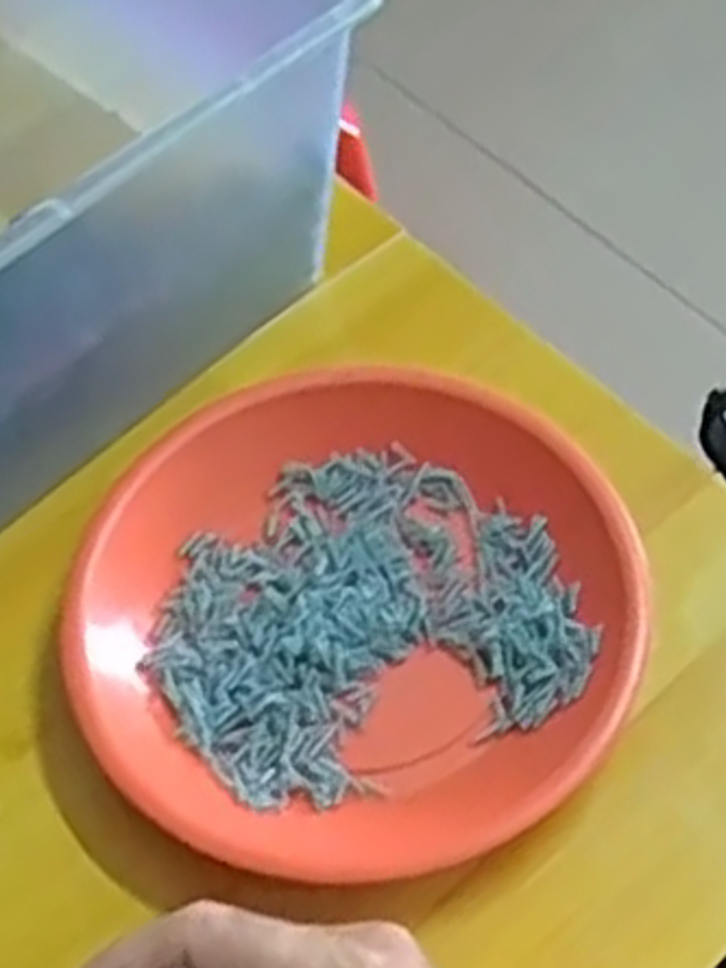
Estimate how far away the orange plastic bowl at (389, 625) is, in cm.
48.5
